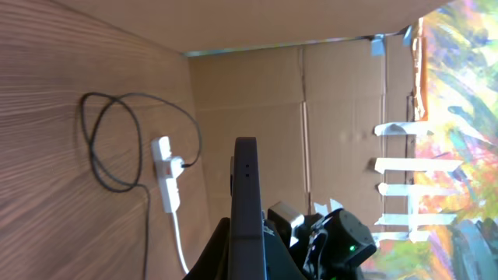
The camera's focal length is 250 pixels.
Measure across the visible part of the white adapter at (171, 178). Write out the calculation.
Actual span ~ 20.2 cm
Edges: (163, 137), (178, 206)
Span in the image = sqrt((178 - 163)**2 + (206 - 137)**2) = 71 px
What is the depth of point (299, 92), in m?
1.00
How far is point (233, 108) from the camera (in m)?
1.03
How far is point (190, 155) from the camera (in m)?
0.94
